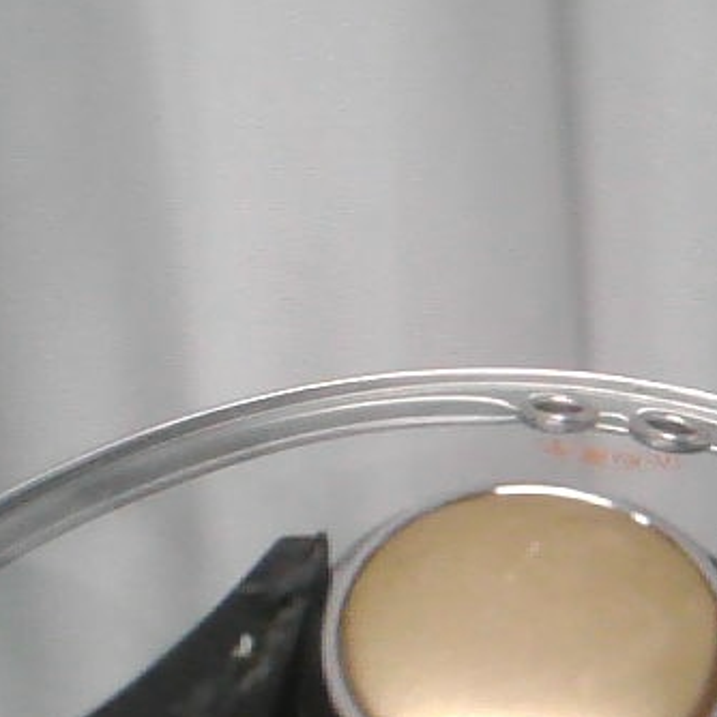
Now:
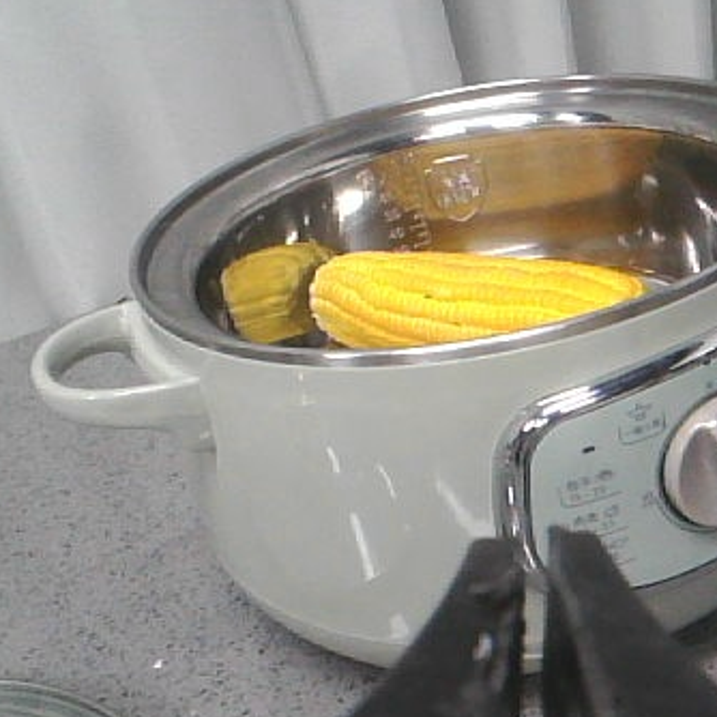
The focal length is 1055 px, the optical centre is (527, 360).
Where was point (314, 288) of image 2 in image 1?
out of view
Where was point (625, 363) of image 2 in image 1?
out of view
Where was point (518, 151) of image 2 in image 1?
out of view
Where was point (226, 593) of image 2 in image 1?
out of view
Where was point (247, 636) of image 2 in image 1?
out of view
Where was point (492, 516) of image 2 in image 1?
out of view
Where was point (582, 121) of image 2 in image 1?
out of view
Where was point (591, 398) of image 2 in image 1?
out of view
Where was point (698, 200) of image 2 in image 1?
out of view
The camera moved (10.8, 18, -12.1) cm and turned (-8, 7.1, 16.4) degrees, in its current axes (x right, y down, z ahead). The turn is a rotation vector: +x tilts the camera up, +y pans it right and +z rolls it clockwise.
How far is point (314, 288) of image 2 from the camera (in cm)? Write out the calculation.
In image 1: out of view, so can't triangulate
Depth by eye ≈ 44.3 cm
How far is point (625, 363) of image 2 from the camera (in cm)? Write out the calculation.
In image 1: out of view, so can't triangulate
Depth by eye ≈ 28.3 cm
